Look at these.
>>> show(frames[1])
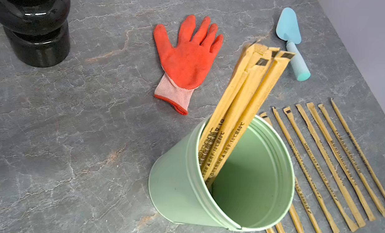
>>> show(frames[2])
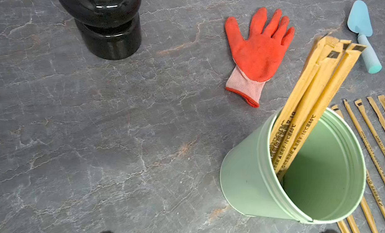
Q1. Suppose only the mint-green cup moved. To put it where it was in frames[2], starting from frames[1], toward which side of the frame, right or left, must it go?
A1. right

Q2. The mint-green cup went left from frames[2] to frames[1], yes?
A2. yes

